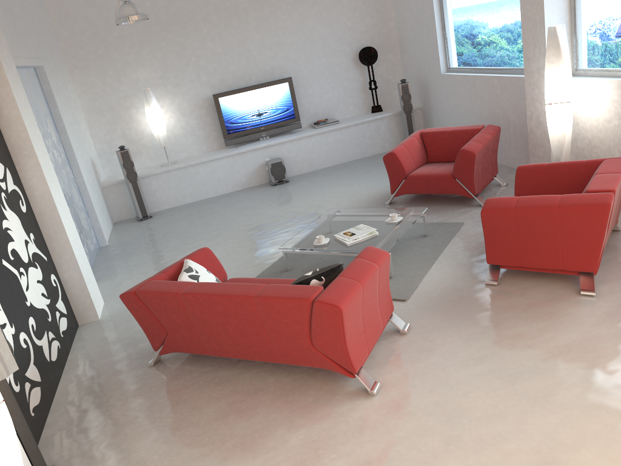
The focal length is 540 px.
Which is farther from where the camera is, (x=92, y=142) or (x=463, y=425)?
(x=92, y=142)

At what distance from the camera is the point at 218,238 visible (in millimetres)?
6872

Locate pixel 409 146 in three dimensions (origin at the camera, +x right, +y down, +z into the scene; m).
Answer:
(1.23, -1.07, 6.66)

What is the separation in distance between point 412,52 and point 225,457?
7745 millimetres

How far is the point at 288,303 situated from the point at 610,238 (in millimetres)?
3154

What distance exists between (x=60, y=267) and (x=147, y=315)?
1635 millimetres

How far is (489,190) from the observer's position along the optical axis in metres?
6.53

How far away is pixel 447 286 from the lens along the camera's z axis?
4.52 meters

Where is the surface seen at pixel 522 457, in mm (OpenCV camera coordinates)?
(1069, 1130, 2713)

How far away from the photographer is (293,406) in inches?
136

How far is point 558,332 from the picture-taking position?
362 centimetres

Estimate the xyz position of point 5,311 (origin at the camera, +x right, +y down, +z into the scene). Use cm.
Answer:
(-209, 54, 369)

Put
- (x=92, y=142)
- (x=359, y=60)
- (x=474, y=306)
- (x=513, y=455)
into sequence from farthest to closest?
(x=359, y=60) → (x=92, y=142) → (x=474, y=306) → (x=513, y=455)

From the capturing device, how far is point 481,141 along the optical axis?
20.0 feet

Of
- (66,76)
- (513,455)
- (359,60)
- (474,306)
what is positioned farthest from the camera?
(359,60)

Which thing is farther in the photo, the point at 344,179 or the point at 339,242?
the point at 344,179

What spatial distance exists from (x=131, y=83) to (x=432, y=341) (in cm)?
694

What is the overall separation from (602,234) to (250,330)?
2560 millimetres

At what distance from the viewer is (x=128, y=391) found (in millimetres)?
3999

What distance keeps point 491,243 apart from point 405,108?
5.10m

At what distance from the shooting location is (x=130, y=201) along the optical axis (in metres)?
8.65

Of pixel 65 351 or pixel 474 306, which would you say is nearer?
pixel 474 306

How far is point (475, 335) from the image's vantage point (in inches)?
149
